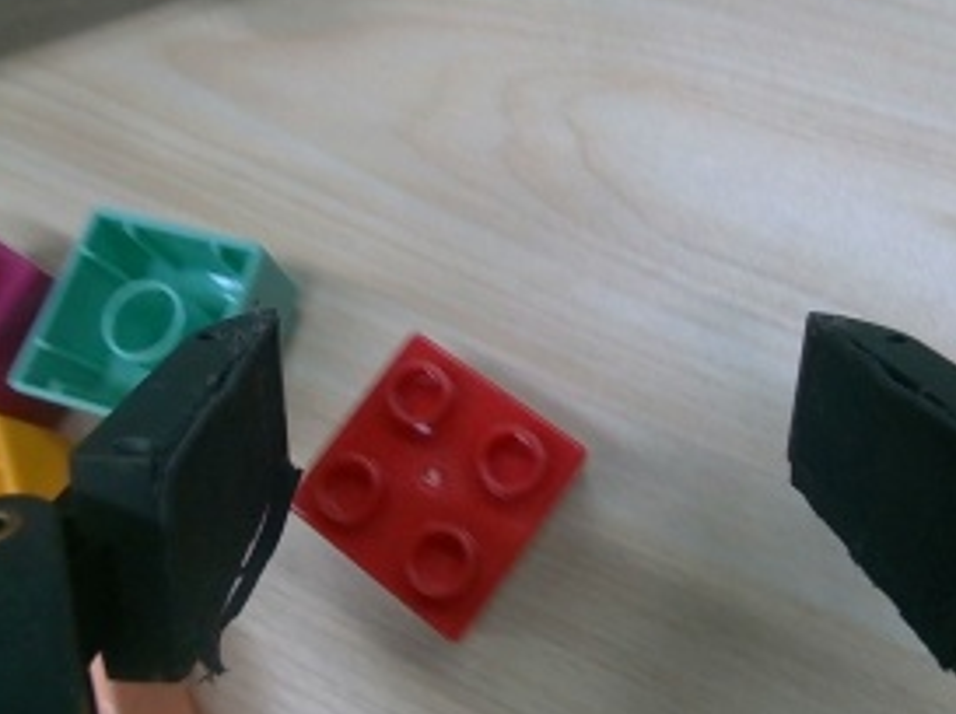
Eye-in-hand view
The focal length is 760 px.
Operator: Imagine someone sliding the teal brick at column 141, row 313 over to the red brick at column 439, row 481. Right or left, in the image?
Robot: right
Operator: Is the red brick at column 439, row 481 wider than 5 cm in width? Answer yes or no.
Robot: no
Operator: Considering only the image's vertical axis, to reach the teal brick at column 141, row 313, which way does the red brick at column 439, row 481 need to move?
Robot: up
